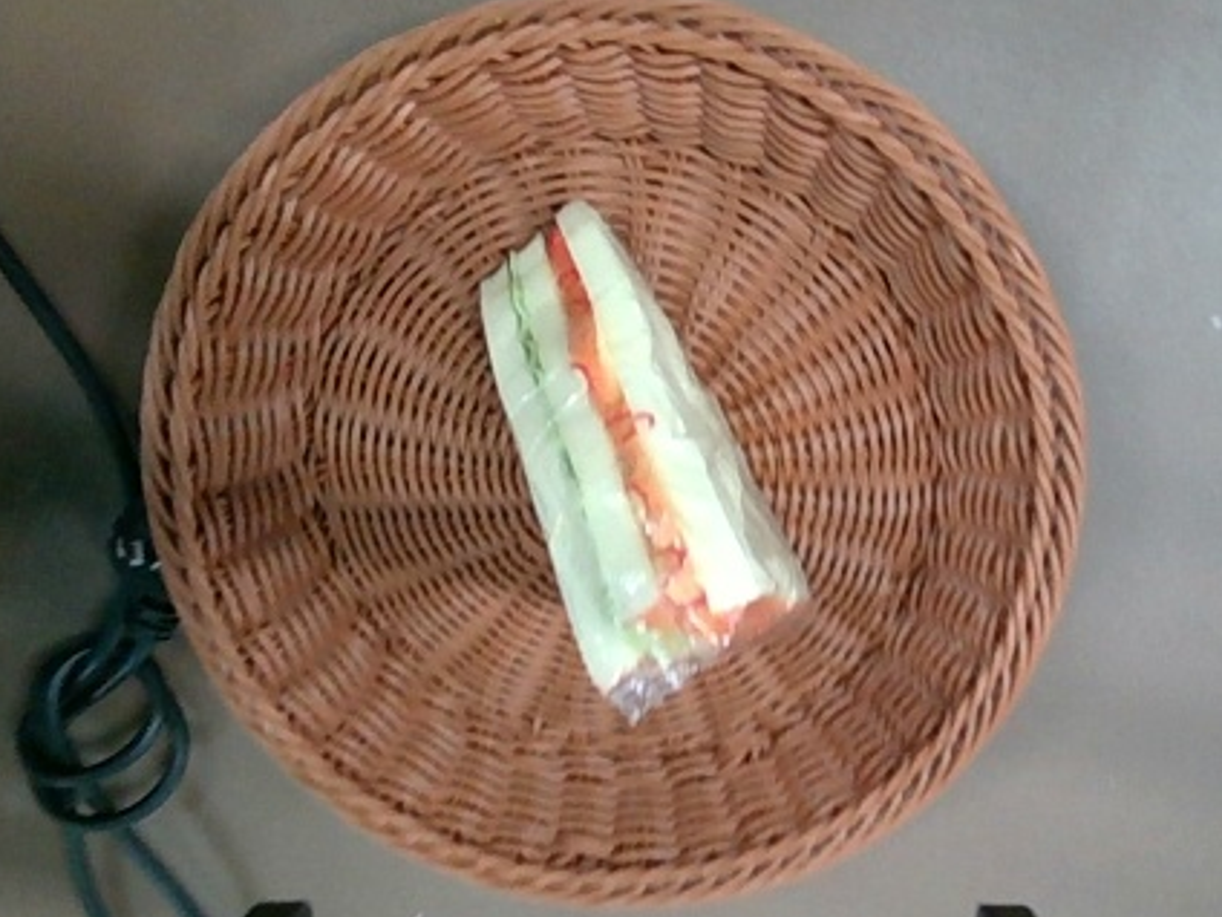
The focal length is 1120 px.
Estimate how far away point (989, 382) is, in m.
0.357
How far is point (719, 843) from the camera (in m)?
0.397
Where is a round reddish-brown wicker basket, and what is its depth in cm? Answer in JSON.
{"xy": [358, 292], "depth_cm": 37.1}
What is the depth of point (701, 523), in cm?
28.4
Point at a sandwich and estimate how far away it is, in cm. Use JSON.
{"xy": [638, 500], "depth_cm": 29.0}
